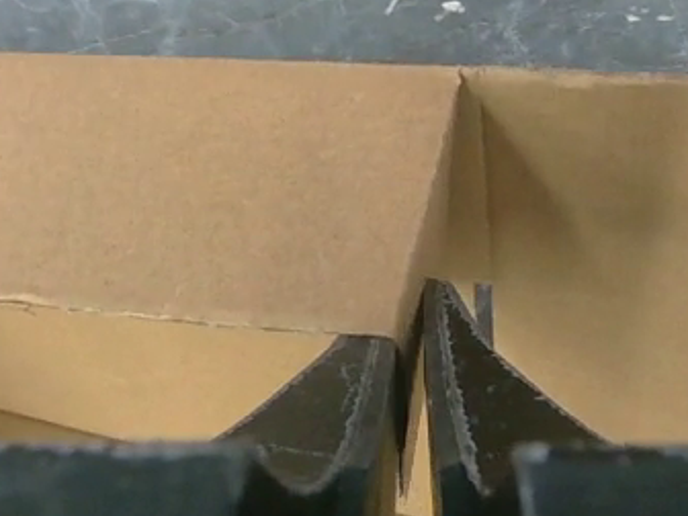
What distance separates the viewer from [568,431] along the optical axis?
0.082 m

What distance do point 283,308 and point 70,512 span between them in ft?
0.293

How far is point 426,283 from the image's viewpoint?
0.144m

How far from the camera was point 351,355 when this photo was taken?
0.107 meters

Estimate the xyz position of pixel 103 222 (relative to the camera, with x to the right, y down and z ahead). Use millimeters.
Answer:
(-40, -6, 139)

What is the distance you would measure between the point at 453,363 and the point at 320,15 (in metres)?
0.226

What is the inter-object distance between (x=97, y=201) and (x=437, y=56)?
0.173 metres

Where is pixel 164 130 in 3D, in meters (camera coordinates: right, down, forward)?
(-0.033, -0.024, 0.150)

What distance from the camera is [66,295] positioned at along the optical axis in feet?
0.433

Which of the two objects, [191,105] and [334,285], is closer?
[334,285]

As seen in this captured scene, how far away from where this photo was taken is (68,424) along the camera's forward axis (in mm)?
305

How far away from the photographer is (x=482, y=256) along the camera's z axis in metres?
0.186

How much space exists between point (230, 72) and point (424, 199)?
0.165 feet

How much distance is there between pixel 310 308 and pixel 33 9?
285mm

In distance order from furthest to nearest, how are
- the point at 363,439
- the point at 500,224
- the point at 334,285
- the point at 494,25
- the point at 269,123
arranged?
1. the point at 494,25
2. the point at 500,224
3. the point at 269,123
4. the point at 334,285
5. the point at 363,439

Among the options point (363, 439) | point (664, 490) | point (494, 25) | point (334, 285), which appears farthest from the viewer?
point (494, 25)

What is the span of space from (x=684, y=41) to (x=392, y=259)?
0.181 meters

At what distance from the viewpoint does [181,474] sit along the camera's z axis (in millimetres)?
35

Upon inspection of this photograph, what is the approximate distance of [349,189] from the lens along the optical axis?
13.5cm

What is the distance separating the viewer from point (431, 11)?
0.286m

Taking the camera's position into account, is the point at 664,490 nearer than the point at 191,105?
Yes

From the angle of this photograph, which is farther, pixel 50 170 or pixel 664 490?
pixel 50 170

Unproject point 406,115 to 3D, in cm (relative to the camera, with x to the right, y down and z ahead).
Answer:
(1.1, -2.6, 14.4)
